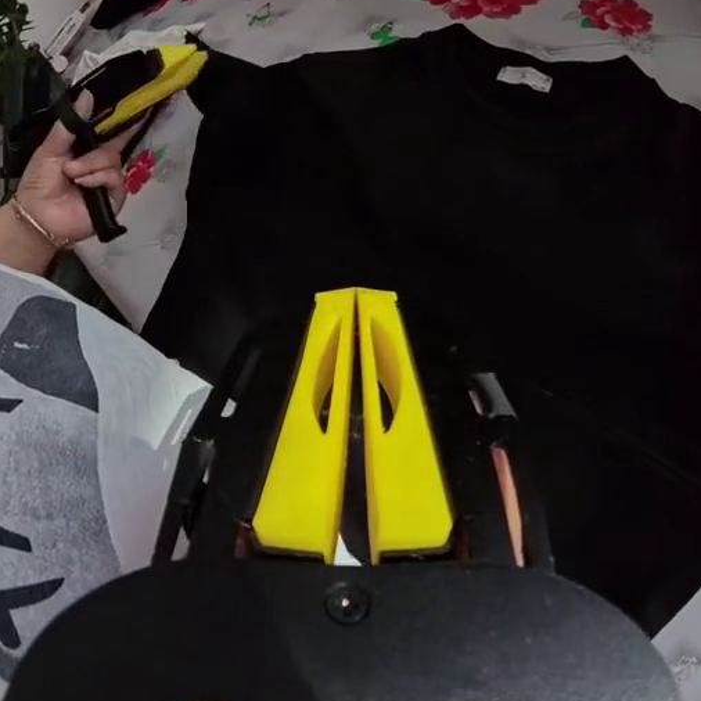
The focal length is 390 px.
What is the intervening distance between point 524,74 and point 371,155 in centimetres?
18.3

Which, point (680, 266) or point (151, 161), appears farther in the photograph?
point (151, 161)

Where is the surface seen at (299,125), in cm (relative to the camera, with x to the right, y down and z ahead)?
(-5.6, -24.9, 38.5)

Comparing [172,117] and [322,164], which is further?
[172,117]

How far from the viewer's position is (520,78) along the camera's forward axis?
30.7 cm

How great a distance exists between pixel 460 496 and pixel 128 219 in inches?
23.75

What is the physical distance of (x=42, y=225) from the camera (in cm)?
26.4

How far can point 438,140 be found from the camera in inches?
13.17

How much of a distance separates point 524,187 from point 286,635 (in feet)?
1.165

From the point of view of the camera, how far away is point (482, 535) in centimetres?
6.2

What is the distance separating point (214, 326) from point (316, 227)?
14.8cm

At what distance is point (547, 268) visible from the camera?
0.961 feet

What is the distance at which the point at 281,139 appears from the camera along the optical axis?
0.392 metres

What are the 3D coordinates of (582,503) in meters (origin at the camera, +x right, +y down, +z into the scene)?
(0.182, 0.124, 0.267)

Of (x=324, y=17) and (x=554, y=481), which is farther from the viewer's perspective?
(x=324, y=17)

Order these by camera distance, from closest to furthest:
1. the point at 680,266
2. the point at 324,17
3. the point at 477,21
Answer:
the point at 680,266, the point at 477,21, the point at 324,17

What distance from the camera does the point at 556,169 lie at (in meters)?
0.295

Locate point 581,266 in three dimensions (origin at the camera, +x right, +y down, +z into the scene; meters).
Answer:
(0.190, -0.064, 0.283)

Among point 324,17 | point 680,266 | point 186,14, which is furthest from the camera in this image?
point 186,14

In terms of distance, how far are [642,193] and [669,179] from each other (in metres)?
0.033

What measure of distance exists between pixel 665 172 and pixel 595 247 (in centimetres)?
10.4

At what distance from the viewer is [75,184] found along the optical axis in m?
0.263

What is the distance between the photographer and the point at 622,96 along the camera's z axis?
26.3cm
